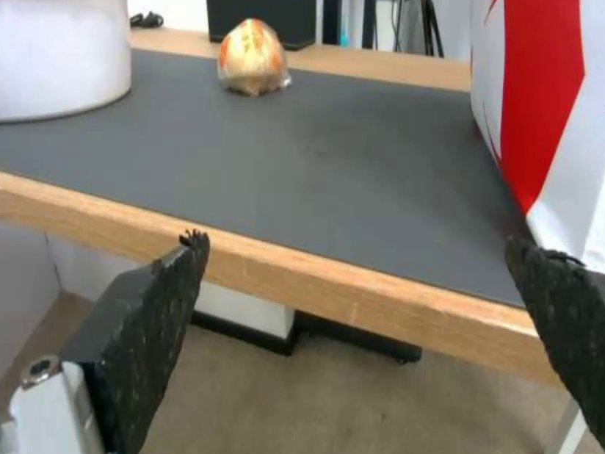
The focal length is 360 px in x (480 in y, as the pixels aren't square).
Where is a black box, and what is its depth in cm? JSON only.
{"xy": [286, 4], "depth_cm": 69.0}
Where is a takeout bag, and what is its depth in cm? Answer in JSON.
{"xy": [575, 59], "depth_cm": 17.3}
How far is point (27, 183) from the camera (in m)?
0.291
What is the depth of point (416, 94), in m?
0.513
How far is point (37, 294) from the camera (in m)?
1.259
